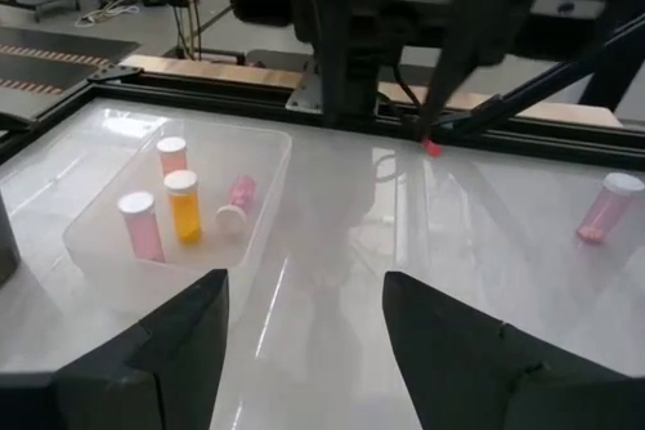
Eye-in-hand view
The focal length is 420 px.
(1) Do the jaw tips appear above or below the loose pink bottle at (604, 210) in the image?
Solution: Below.
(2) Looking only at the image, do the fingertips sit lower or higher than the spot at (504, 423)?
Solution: Higher.
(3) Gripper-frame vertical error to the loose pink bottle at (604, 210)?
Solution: Down: 0.061 metres.
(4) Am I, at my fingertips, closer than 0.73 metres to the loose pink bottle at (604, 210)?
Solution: Yes.
